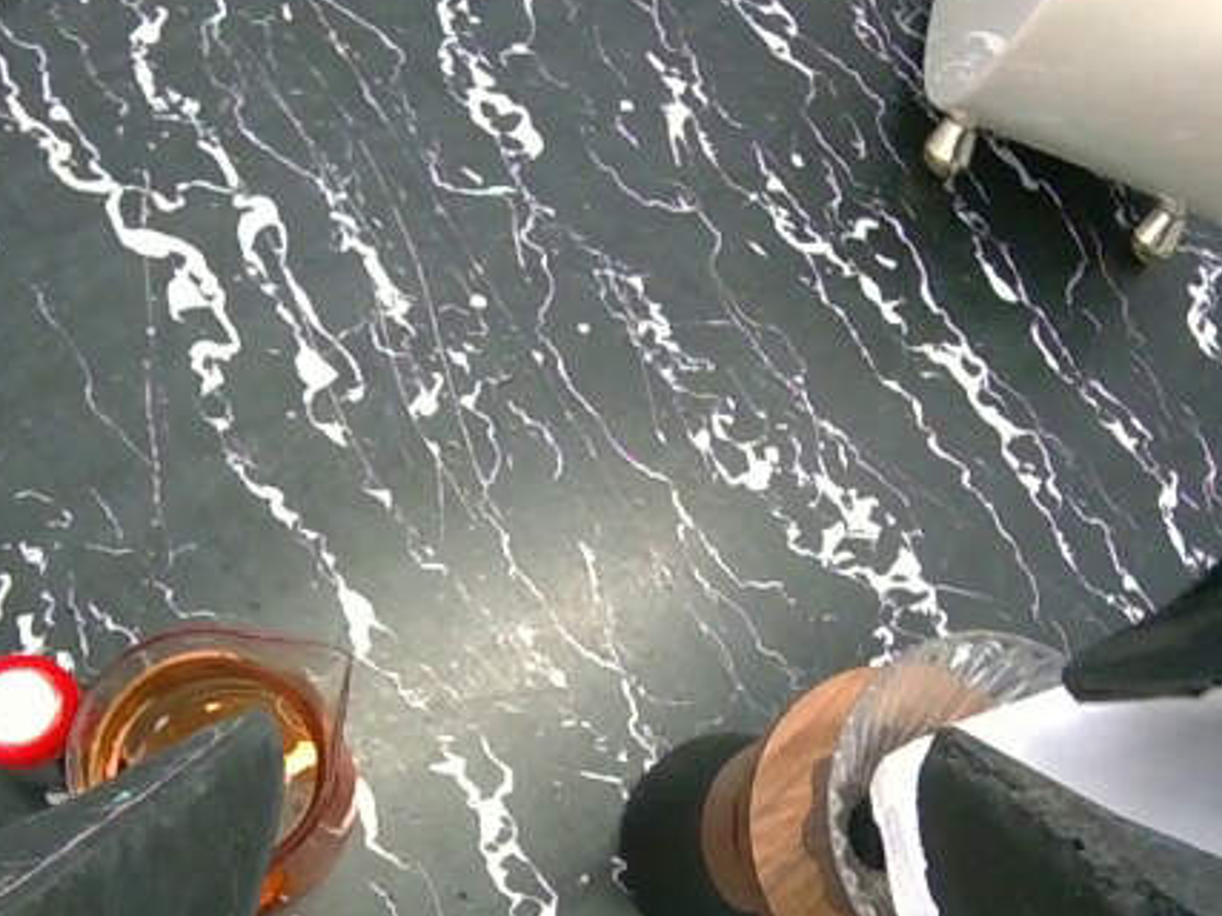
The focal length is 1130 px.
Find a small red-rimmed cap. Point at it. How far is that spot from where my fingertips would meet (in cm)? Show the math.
Where the fingertips would meet: pixel (592, 749), depth ≈ 14.9 cm
Small red-rimmed cap: pixel (18, 705), depth ≈ 34.0 cm
Ahead = object depth - fingertip depth = 34.0 - 14.9 = 19.1 cm
Right of the fingertips ≈ -17.7 cm
Down from the fingertips ≈ 1.1 cm
Distance = sqrt(ahead^2 + right^2 + down^2) = sqrt(19.1^2 + (-17.7)^2 + 1.1^2) = 26.1 cm
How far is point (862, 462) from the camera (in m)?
0.531
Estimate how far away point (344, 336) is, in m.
0.482
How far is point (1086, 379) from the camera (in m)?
0.577
